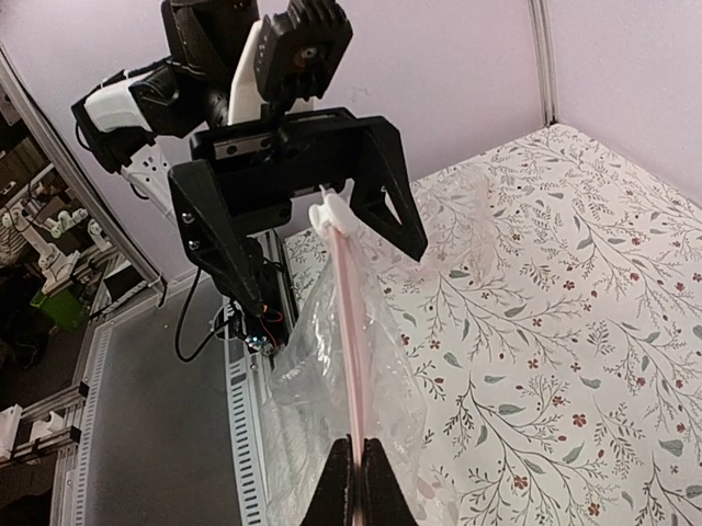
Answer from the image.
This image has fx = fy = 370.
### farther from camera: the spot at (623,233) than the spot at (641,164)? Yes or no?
No.

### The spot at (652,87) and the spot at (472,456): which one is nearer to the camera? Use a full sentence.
Between the spot at (652,87) and the spot at (472,456), the one more in the foreground is the spot at (472,456).

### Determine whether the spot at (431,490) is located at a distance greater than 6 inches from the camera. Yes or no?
Yes.

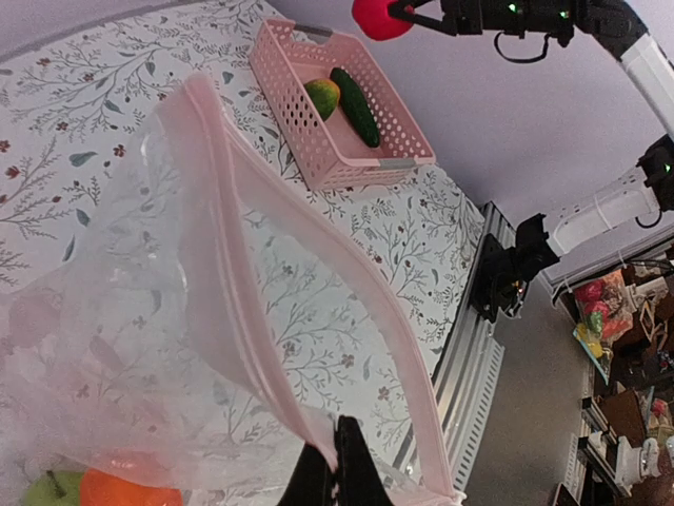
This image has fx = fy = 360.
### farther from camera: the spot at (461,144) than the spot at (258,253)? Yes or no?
Yes.

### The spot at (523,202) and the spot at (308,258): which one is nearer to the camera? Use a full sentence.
Between the spot at (523,202) and the spot at (308,258), the one more in the foreground is the spot at (308,258).

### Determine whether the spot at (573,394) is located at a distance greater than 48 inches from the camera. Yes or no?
No.

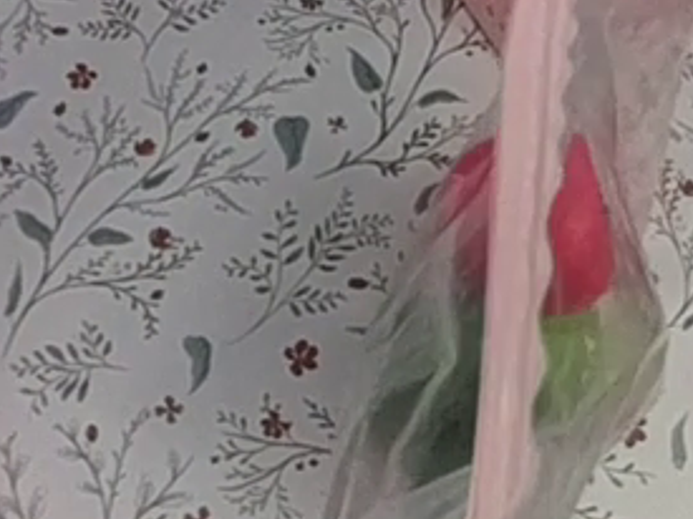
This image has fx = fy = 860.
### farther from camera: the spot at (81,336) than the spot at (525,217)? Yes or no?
Yes.

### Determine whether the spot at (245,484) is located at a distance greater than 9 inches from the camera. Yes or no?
Yes.

